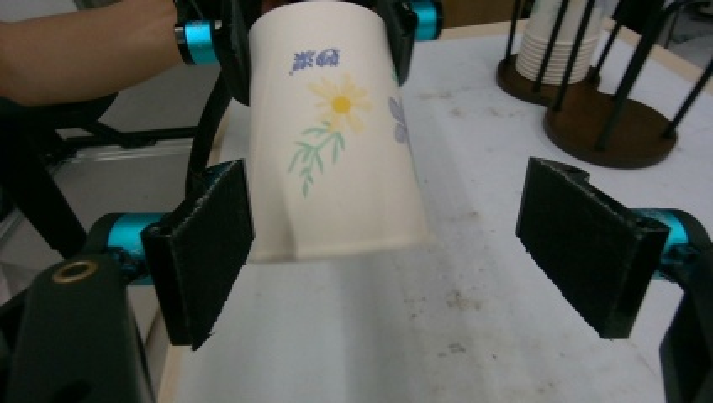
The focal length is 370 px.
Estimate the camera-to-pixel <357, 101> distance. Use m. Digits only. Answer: 0.128
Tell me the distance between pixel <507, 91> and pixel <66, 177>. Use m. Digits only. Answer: 1.654
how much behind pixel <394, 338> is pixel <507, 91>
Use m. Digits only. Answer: 0.178
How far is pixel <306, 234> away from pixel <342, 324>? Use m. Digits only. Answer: 0.123
